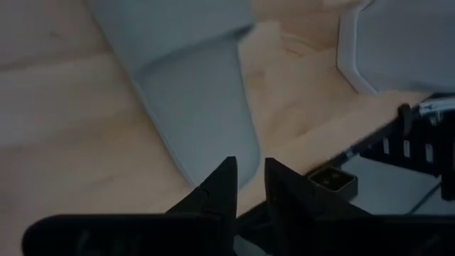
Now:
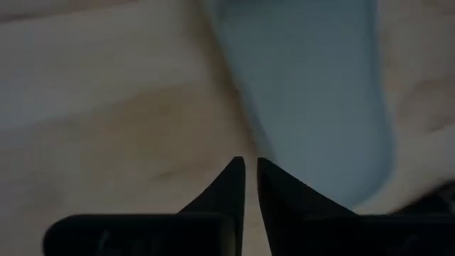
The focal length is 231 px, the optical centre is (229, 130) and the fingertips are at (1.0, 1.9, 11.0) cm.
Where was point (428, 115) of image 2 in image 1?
[293, 125]
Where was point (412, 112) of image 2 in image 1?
[282, 123]
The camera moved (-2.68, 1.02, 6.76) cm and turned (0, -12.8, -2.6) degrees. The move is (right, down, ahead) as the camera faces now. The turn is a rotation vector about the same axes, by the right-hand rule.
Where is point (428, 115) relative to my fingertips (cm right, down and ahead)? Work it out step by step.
Match in image 1: (293, 125)
Lens distortion: small
Corrected for the turn = (293, 125) rotated by (0, 12.8, 2.6) degrees = (353, 129)
Disparity in x = 353 - 428 = -75 px
Pixels from centre = 353 - 229 = 124 px
Depth = (focal length × move right - pixels from centre × move ahead) / disparity = (231 × (-2.68) - 124 × 6.76) / (-75) = (-619.08 - 838.24) / (-75) = -1457.32 / (-75) = 19.4 cm
Right of the camera ≈ 17.0 cm
Down from the camera ≈ -1.2 cm
From the fingertips = (right, down, depth) - fingertips = (17.0, -1.2, 19.4) - (1.0, 1.9, 11.0) = (16.0, -3.1, 8.4) cm
Between the fingers? no
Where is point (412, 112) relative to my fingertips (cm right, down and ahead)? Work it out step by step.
Match in image 1: (282, 123)
Lens distortion: small
Corrected for the turn = (282, 123) rotated by (0, 12.8, 2.6) degrees = (341, 126)
Disparity in x = 341 - 412 = -71 px
Pixels from centre = 341 - 229 = 112 px
Depth = (focal length × move right - pixels from centre × move ahead) / disparity = (231 × (-2.68) - 112 × 6.76) / (-71) = (-619.08 - 757.12) / (-71) = -1376.2 / (-71) = 19.4 cm
Right of the camera ≈ 15.6 cm
Down from the camera ≈ -1.5 cm
From the fingertips = (right, down, depth) - fingertips = (15.6, -1.5, 19.4) - (1.0, 1.9, 11.0) = (14.6, -3.4, 8.4) cm
Between the fingers? no
